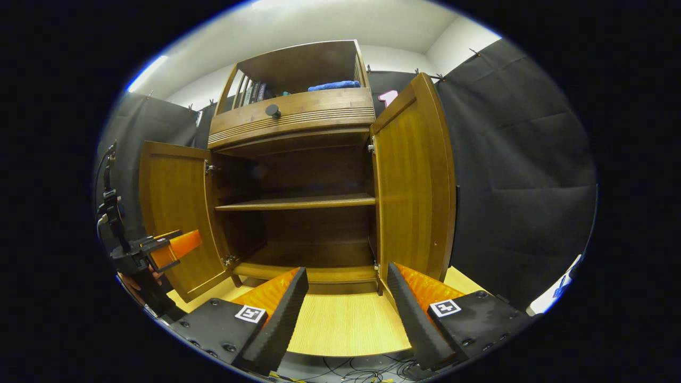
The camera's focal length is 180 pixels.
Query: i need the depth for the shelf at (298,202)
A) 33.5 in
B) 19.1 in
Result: B)
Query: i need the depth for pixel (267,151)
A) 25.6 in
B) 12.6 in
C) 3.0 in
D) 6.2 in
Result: A)
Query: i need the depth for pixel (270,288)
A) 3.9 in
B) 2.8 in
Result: A)
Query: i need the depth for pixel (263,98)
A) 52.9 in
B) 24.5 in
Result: B)
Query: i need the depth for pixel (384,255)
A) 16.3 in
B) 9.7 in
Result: A)
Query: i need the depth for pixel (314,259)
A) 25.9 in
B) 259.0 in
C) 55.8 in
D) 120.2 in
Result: A)
